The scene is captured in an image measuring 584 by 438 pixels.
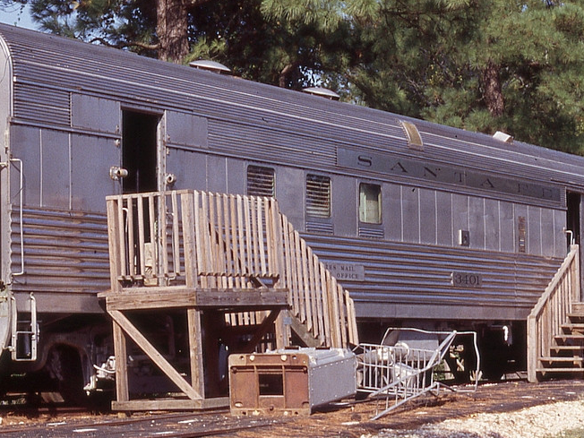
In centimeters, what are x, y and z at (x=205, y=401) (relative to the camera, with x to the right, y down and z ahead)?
(-87, 184, 1234)

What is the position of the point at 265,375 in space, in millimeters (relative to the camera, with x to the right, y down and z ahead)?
(-259, 1535, 12031)

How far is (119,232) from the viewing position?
490 inches

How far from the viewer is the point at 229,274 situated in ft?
42.1

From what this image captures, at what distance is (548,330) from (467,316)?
6.83 feet

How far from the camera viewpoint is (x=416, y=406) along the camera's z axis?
1305 cm

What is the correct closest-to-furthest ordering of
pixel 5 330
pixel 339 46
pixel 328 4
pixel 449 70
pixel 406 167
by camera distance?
1. pixel 5 330
2. pixel 406 167
3. pixel 328 4
4. pixel 339 46
5. pixel 449 70

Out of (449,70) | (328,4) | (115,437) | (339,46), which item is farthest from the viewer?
(449,70)

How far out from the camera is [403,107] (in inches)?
1122

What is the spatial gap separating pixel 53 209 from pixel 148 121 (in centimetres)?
222

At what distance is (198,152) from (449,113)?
54.2 ft

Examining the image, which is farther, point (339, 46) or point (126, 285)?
point (339, 46)

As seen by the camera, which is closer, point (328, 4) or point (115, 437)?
point (115, 437)

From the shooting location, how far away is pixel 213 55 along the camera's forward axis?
2431 centimetres

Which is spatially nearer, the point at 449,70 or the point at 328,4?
the point at 328,4

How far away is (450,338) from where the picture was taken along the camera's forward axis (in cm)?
1304

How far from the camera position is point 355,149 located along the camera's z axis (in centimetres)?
1627

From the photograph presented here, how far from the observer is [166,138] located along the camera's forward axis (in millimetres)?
13312

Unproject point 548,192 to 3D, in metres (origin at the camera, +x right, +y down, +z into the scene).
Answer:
(4.31, -0.45, 20.71)

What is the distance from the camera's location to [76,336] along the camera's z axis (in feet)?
42.1

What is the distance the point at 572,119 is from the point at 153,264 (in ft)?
60.3

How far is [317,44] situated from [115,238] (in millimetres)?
13595

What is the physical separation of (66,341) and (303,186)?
3.90m
